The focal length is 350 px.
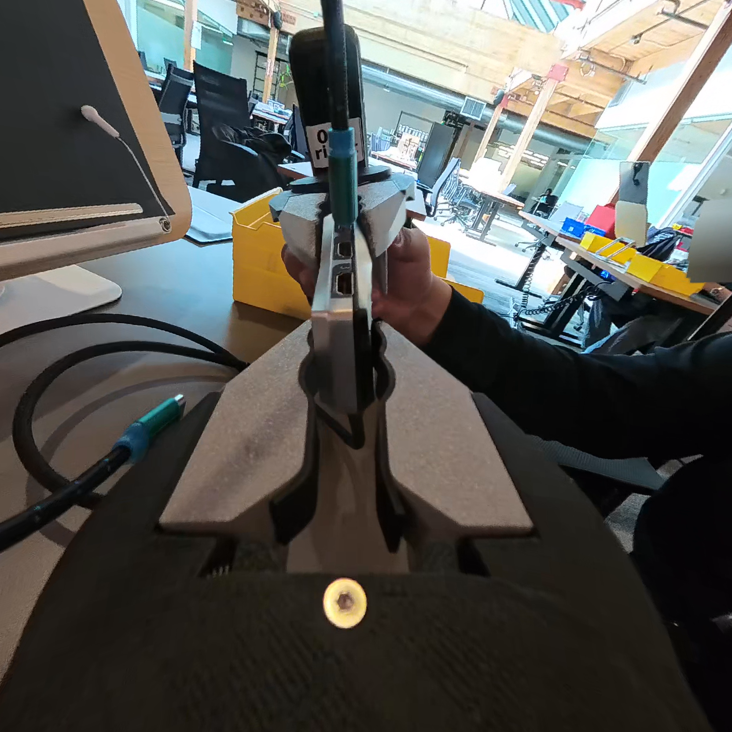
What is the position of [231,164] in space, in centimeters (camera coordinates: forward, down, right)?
(188.3, -111.8, -74.4)

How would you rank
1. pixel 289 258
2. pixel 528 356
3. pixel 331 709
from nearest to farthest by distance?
pixel 331 709 < pixel 289 258 < pixel 528 356

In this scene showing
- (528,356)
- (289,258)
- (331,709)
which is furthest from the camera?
(528,356)

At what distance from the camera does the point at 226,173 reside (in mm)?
1921

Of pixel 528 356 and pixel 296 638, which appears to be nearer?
pixel 296 638

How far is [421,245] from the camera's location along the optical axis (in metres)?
0.269

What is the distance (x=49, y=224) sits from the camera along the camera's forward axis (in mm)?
223

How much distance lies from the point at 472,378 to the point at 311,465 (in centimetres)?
29.6

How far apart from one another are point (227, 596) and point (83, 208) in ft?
1.013

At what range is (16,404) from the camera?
21.8 centimetres

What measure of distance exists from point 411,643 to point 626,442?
0.440 meters

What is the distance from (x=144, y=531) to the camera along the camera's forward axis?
0.203 feet

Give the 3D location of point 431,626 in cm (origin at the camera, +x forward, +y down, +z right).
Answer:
(4.9, 3.5, 0.9)

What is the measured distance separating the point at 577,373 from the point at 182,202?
1.455 ft

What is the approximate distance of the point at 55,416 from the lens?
0.724 ft

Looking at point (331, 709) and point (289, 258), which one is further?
point (289, 258)

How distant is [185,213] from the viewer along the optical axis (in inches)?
13.56

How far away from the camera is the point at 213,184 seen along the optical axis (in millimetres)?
1966

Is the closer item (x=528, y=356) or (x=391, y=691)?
(x=391, y=691)

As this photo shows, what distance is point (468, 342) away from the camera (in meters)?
0.339

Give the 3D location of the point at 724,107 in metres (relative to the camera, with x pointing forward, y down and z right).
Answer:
(4.178, -2.988, 4.106)

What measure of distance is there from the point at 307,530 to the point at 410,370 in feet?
0.515

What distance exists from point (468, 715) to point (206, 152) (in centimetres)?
236.6
